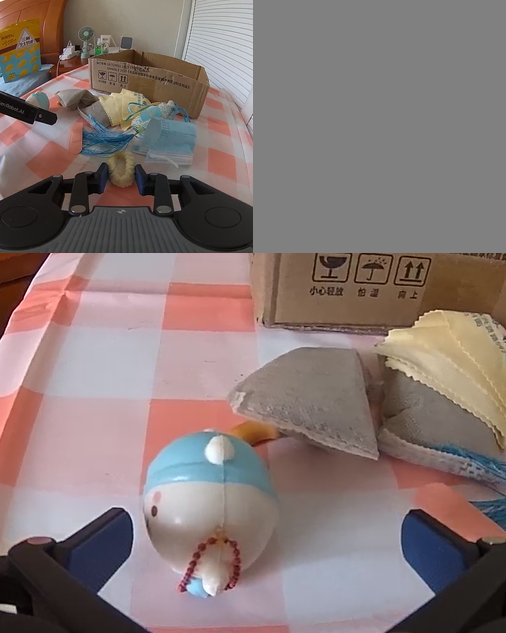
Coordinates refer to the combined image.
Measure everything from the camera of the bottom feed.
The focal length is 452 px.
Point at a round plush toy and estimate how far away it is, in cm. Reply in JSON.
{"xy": [211, 503], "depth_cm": 12.8}
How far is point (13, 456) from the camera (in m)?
0.174
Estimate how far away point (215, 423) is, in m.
0.206
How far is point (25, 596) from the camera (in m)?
0.076
